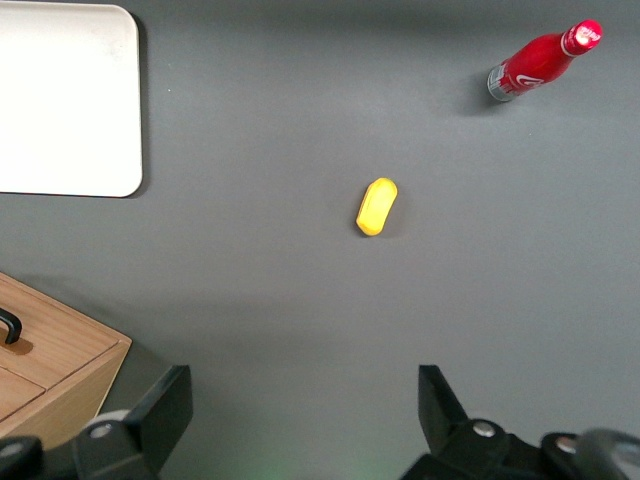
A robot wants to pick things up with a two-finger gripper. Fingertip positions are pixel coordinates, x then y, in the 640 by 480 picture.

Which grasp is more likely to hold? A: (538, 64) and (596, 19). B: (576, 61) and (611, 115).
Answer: A

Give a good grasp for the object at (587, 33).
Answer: [[549, 18], [589, 71]]

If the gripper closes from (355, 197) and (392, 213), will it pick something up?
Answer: Yes

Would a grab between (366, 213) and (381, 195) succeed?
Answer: No

